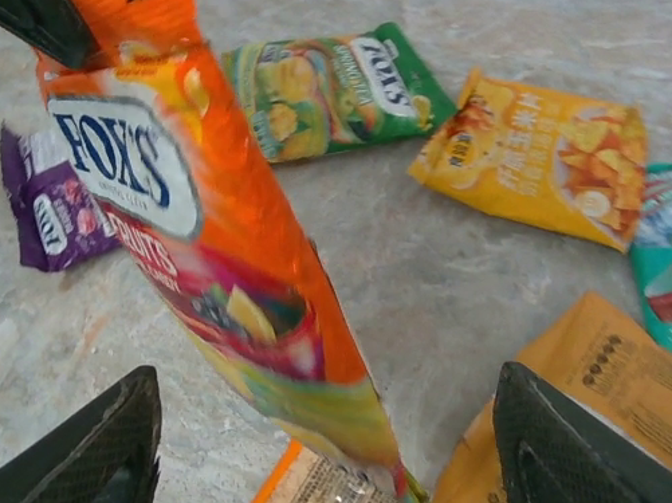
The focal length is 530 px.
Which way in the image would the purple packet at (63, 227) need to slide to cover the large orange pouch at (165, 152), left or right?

Right.

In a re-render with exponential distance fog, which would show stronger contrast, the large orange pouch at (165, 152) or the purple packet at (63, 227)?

The large orange pouch.

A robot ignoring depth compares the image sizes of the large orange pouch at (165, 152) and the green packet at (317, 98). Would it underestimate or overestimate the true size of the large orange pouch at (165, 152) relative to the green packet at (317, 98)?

Overestimate.

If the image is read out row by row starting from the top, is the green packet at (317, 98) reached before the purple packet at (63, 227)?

Yes.

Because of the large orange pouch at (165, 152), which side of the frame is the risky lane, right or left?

Left.

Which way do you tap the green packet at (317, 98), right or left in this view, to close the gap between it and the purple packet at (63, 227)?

Left.

